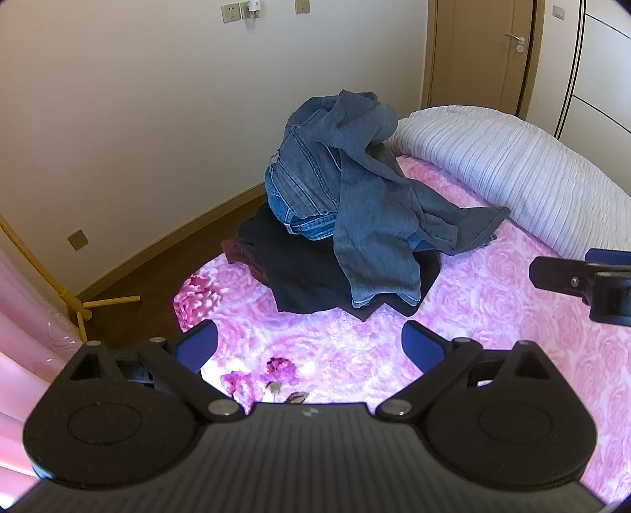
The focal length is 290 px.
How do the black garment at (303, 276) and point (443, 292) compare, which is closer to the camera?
the black garment at (303, 276)
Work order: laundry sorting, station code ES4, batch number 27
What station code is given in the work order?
The station code is ES4.
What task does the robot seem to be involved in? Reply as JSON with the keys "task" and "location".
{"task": "handling a pile of clothes", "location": "bed"}
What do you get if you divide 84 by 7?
It's 12.
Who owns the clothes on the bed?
Can't tell from the photo.
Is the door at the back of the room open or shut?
The door at the back of the room appears to be shut.
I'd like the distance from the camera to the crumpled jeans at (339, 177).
40.4 centimeters
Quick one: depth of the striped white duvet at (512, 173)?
50.8 centimeters
